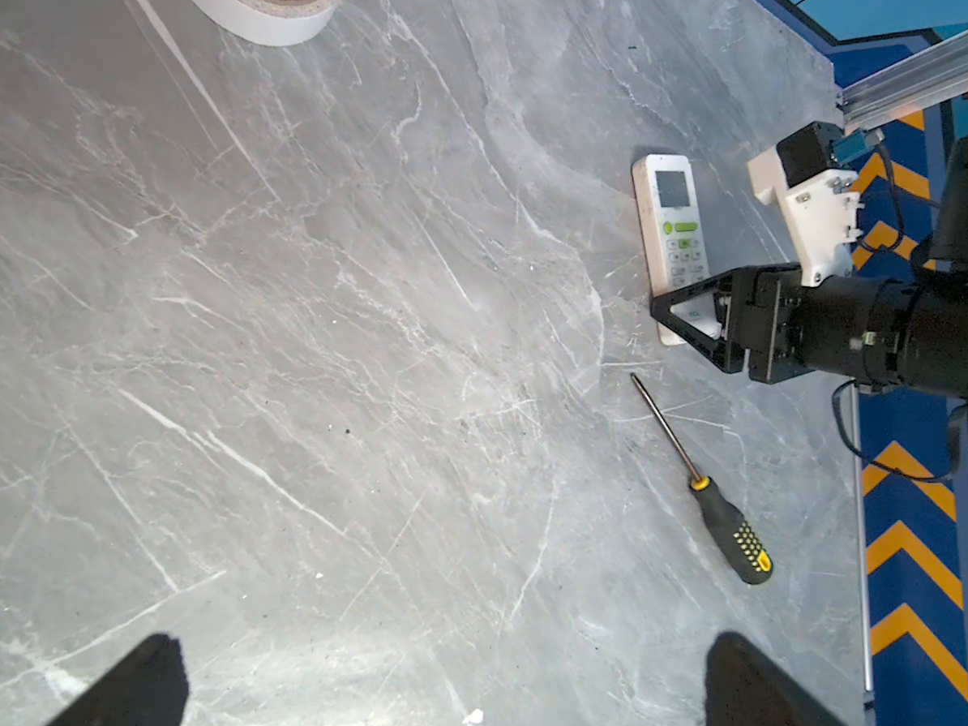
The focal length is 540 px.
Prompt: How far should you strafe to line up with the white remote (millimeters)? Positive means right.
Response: 175

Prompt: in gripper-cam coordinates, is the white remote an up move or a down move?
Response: up

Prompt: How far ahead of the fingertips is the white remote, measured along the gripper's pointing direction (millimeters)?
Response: 376

